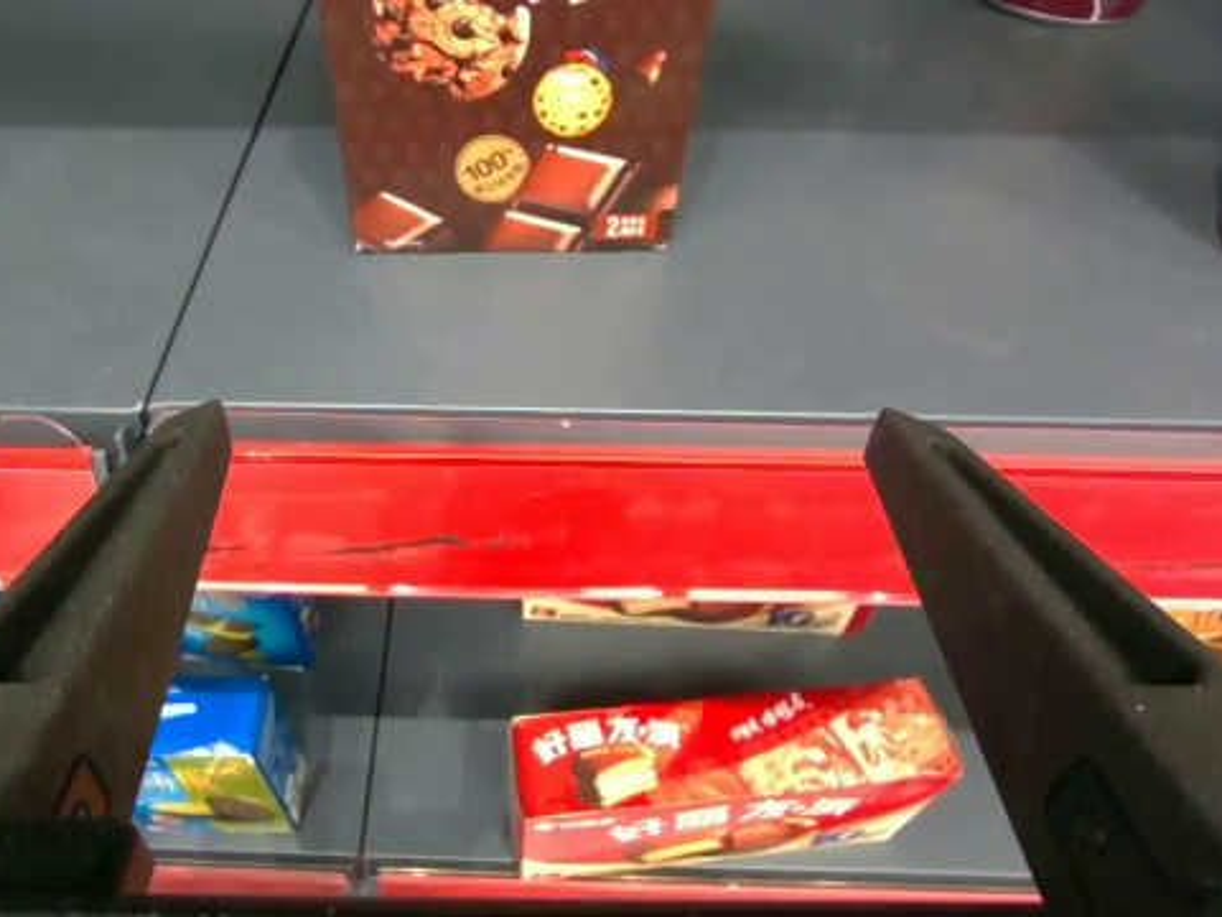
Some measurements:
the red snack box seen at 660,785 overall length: 25.1 cm.
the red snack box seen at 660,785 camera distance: 45.9 cm.
